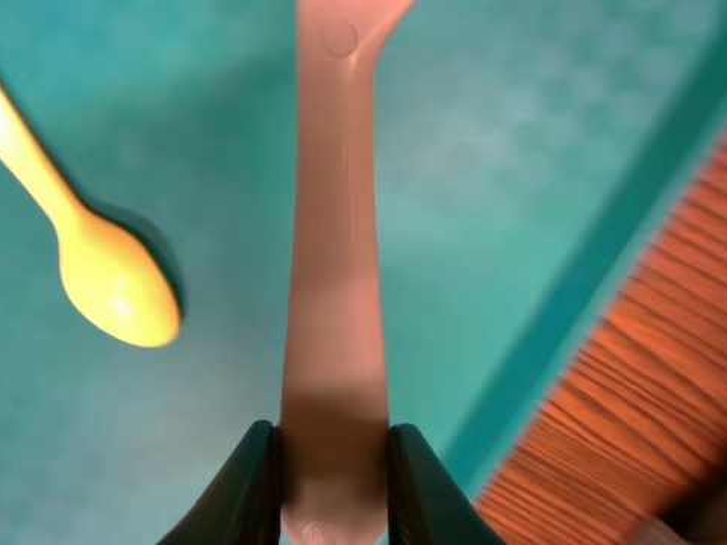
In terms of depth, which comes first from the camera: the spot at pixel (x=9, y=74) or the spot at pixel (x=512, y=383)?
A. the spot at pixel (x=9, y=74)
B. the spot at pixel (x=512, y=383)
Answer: A. the spot at pixel (x=9, y=74)
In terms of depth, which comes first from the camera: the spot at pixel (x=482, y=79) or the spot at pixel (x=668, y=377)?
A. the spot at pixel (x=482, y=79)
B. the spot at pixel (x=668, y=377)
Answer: A. the spot at pixel (x=482, y=79)
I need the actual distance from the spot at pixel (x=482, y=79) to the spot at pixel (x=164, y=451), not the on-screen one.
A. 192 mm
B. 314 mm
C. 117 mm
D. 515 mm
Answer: A. 192 mm
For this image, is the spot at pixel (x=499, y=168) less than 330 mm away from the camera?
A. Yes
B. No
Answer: A. Yes
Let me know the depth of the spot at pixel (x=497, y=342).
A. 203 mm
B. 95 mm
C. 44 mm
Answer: A. 203 mm
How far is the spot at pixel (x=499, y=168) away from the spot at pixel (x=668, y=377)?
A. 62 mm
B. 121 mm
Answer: B. 121 mm
